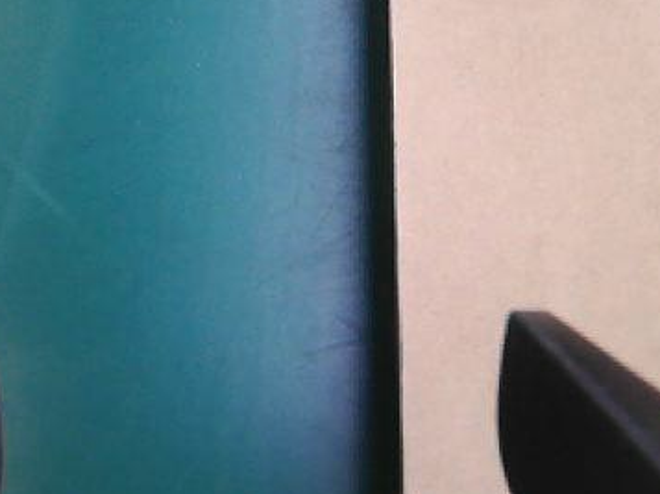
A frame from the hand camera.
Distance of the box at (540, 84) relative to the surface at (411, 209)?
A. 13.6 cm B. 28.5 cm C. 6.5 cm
C.
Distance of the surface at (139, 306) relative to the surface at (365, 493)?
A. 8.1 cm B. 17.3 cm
A.
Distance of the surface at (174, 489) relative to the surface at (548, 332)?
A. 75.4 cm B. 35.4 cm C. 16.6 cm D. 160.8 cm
C.
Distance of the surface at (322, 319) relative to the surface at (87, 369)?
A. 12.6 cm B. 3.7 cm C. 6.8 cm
C.
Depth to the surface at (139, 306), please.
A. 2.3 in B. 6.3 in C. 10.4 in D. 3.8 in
C.
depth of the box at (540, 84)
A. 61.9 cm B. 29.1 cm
B.
